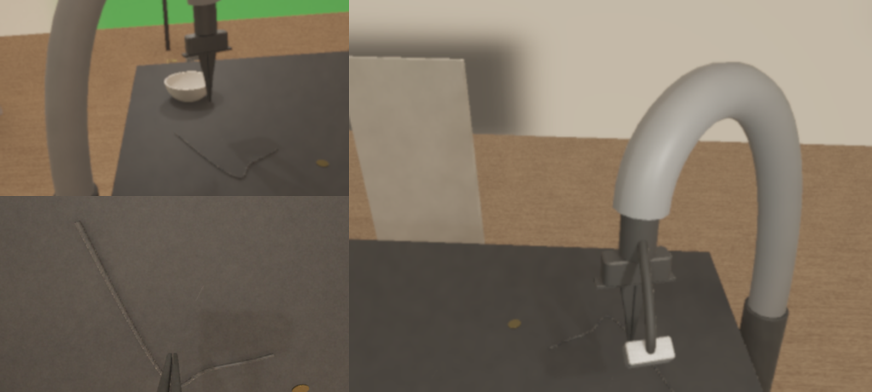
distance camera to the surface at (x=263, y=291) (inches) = 8.0
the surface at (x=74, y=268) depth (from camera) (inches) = 7.8
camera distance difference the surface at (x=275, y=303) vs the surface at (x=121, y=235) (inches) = 1.3
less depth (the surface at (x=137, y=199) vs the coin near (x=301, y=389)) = surface at (x=137, y=199)
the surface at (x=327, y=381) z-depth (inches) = 11.3
